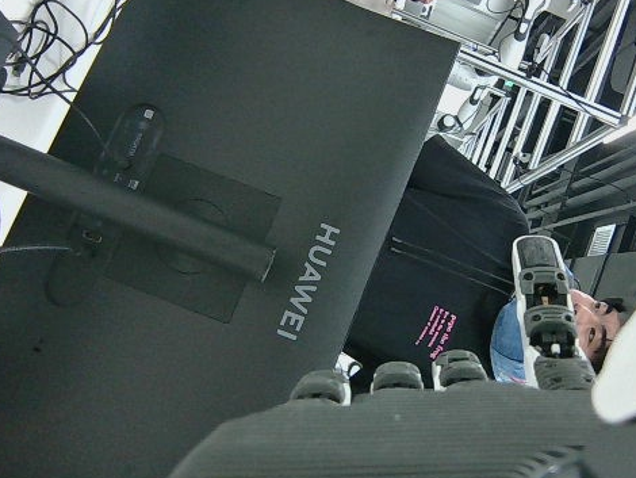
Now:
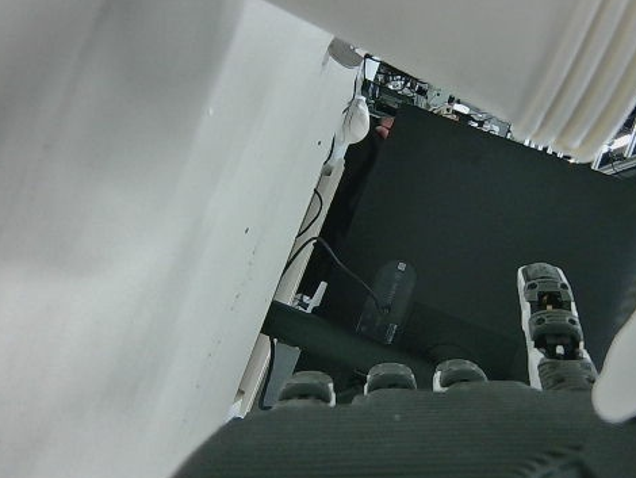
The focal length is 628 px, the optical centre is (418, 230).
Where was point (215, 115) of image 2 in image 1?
out of view
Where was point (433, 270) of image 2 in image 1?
[185, 117]
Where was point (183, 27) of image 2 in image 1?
out of view
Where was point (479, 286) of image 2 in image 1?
[238, 135]
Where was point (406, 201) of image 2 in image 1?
[159, 41]
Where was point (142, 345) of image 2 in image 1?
out of view
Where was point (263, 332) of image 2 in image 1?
out of view
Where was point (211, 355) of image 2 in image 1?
out of view
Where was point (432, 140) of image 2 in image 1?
out of view
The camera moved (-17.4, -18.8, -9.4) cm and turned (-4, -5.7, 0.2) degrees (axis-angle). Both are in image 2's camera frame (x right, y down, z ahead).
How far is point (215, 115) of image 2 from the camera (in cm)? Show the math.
In image 1: out of view, so can't triangulate
Depth: about 24.2 cm
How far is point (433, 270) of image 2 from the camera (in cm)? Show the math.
In image 1: (185, 117)
Lens distortion: small
Corrected for the turn = (185, 117) rotated by (4, 5.7, -0.2) degrees = (250, 76)
Disparity in y = 76 - 270 = -194 px
Pixels from centre = 76 - 230 = -154 px
Depth = (focal length * move down - pixels from centre * move ahead) / disparity = (628 * (-18.8) - (-154) * (-9.4)) / (-194) = (-11806.4 - 1447.6) / (-194) = -13254 / (-194) = 68.3 cm
